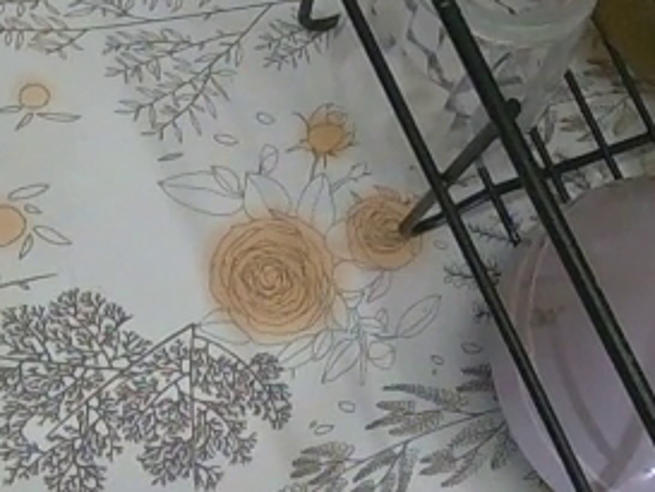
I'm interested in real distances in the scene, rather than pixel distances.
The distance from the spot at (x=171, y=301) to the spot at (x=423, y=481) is nine centimetres.
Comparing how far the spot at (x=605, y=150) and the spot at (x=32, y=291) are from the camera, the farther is the spot at (x=605, y=150).
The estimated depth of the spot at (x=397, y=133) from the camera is thirty-three centimetres.
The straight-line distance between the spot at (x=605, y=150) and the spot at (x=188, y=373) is sixteen centimetres.
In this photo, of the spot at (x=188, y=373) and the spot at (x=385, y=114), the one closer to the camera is the spot at (x=188, y=373).
